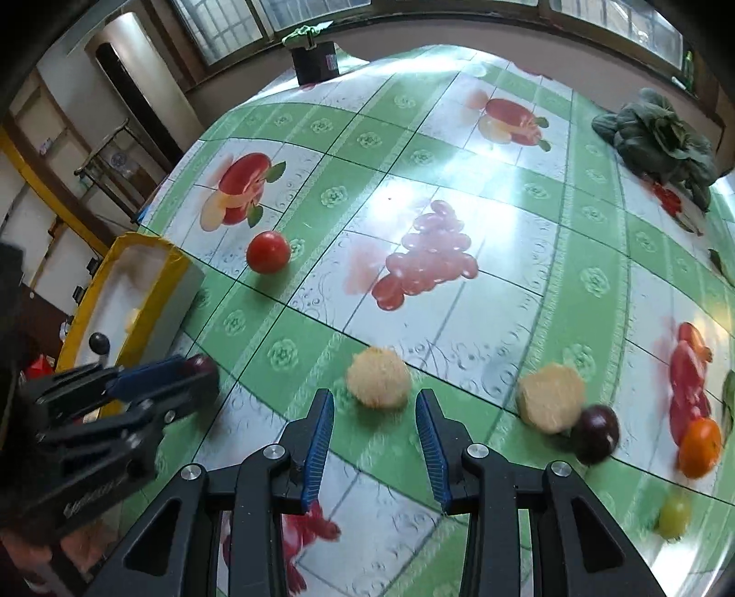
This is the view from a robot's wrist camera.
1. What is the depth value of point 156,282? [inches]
6.2
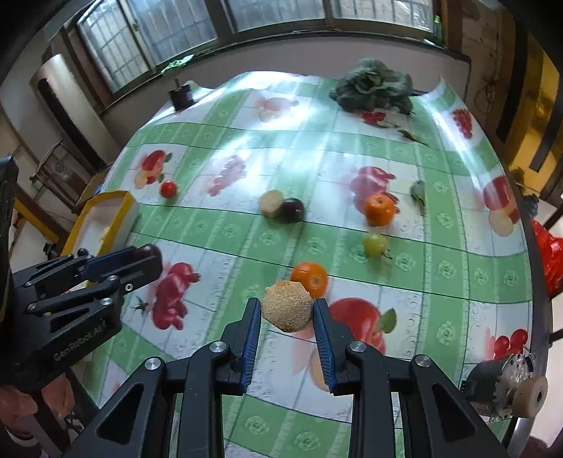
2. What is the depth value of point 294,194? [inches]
10.9
